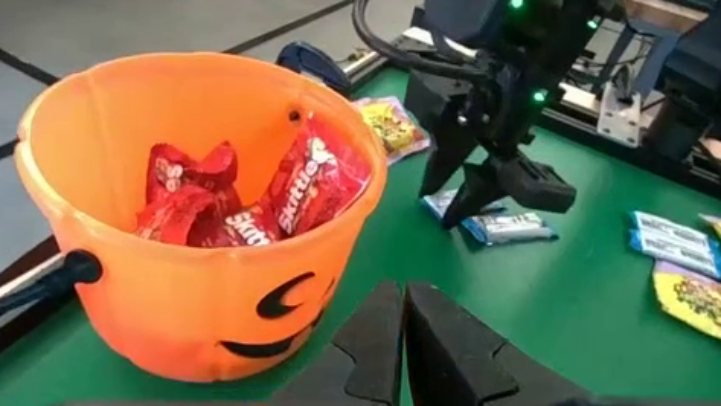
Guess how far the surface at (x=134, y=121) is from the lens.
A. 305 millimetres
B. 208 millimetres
A
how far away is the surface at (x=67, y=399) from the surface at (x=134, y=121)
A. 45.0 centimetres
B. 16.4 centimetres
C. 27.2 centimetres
B
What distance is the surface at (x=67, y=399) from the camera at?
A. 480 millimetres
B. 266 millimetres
B
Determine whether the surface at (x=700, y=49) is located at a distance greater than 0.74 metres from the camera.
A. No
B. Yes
A
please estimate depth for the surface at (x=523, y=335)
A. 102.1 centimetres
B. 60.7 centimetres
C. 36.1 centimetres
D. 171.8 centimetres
C
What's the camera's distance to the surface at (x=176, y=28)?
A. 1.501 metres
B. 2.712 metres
B
